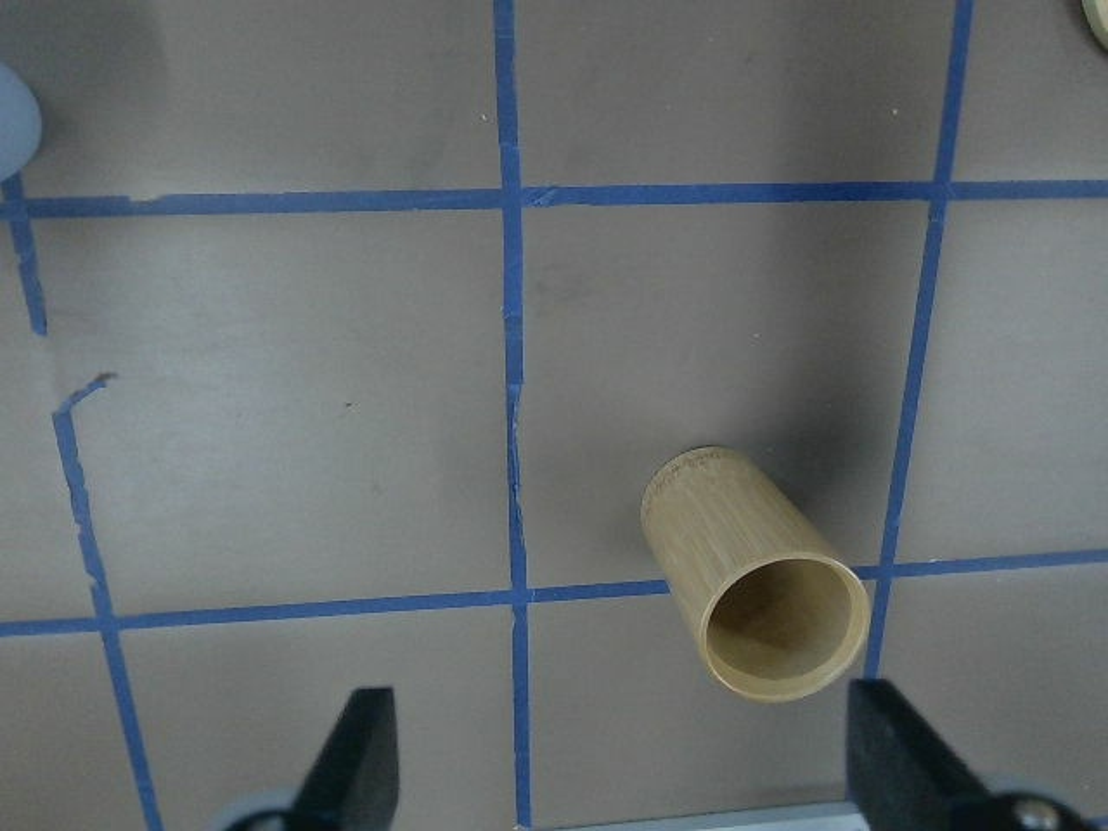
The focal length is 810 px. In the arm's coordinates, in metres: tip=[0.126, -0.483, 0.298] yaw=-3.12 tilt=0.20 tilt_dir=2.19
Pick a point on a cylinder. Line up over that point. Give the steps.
Cylinder: pixel (774, 613)
Going straight down, the gripper lands at: (517, 374)
Gap right in the image ≈ 0.131 m
Gap up in the image ≈ -0.127 m
Image right, in the arm's axes = (cos(yaw), sin(yaw)) = (cos(-3.12), sin(-3.12)) = (-1.000, -0.022)
Image up, in the arm's axes = (-sin(yaw), cos(yaw)) = (0.022, -1.000)
Move = gap right × image right + gap up × image up = 0.131 × (-1.000, -0.022) + (-0.127) × (0.022, -1.000) = (-0.134, 0.124) m
Target = tip + move = (0.126, -0.483) + (-0.134, 0.124) = (-0.008, -0.359) m
Distance to move = √((-0.134)² + 0.124²) = 0.183 m
Lined up already (within 0.02 m)? 0.183 ≥ 0.02, so no
